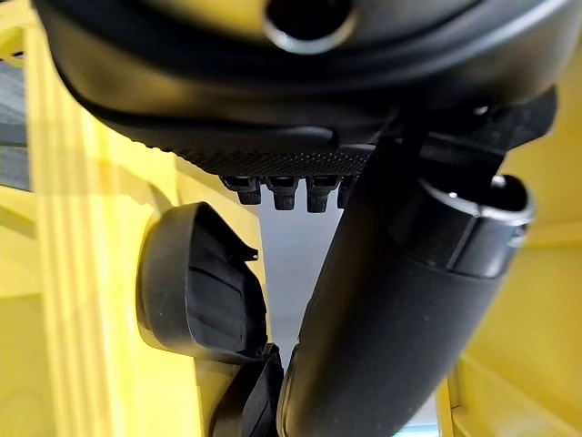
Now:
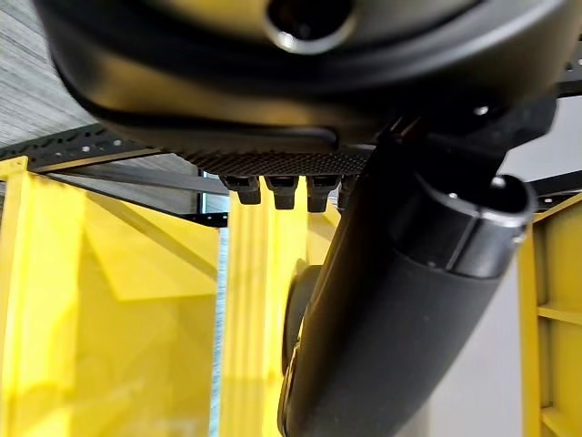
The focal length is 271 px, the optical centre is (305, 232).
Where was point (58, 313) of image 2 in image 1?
out of view
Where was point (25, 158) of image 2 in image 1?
out of view
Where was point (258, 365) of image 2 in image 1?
[99, 342]
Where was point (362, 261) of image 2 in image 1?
on the gripper
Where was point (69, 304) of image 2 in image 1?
out of view
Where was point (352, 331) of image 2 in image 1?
on the gripper
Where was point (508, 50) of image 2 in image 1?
on the gripper
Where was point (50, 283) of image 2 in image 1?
out of view
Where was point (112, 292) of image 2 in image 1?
out of view
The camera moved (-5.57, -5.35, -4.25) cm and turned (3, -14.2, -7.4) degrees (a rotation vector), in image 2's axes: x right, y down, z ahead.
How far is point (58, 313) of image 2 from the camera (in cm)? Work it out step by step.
Match in image 1: out of view, so can't triangulate
Depth ≈ 40.2 cm
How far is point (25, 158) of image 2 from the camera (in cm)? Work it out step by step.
Match in image 1: out of view, so can't triangulate
Depth ≈ 36.5 cm
